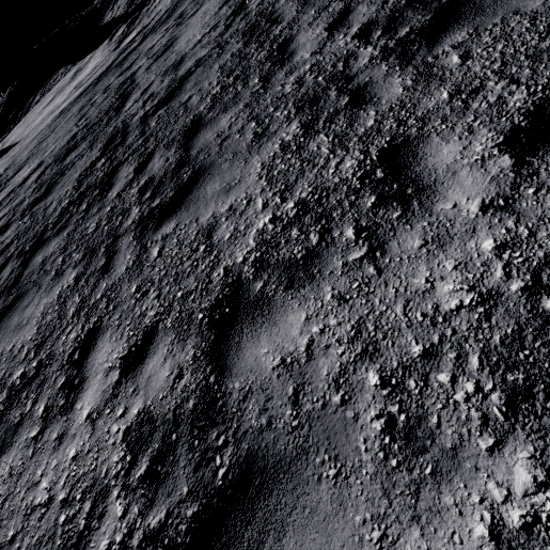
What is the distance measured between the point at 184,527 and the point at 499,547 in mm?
1924

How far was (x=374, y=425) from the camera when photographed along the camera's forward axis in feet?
7.17

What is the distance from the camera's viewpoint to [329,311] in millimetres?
2787

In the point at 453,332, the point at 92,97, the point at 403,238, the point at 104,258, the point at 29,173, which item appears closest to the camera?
the point at 453,332

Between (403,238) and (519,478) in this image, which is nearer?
(519,478)

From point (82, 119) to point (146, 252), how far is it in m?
9.54

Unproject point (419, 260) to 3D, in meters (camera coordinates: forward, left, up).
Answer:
(2.65, -1.09, 0.11)

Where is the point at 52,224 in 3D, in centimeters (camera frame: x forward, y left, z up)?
(708, 474, 107)

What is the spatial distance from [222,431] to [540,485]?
6.40ft

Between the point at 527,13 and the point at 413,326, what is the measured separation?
11.7 ft

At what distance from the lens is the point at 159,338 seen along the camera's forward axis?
3.60 metres

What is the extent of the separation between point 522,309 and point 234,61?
6953mm

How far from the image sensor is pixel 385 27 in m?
4.73

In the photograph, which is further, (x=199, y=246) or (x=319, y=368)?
(x=199, y=246)

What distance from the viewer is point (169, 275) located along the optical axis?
4123 mm

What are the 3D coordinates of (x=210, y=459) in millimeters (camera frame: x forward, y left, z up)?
(2586, 492, -1403)

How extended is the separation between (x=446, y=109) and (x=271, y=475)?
11.7 feet

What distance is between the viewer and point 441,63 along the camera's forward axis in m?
3.77

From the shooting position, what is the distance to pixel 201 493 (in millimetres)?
2479

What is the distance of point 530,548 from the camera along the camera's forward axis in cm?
161

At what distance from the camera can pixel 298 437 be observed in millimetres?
2370

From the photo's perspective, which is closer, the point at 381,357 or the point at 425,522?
the point at 425,522

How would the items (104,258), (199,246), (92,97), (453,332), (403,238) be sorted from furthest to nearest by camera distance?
(92,97), (104,258), (199,246), (403,238), (453,332)
